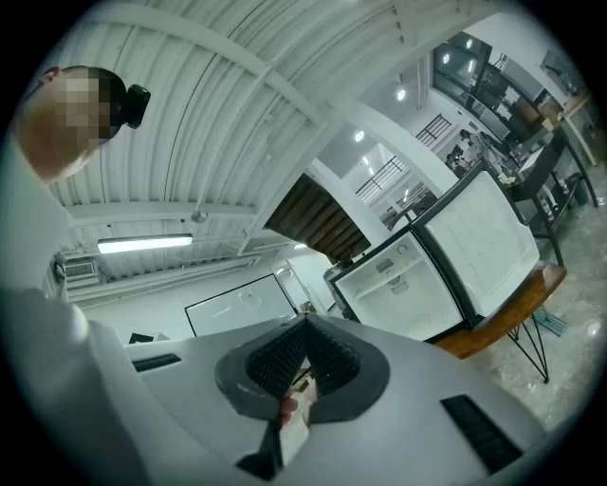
Find the fridge. Give the pixel, then the depth in cm. If something is missing from the image, reply skip.
(393,304), 66 cm
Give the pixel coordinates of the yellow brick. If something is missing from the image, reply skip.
skip
Pixel (197,296) — depth in cm?
239
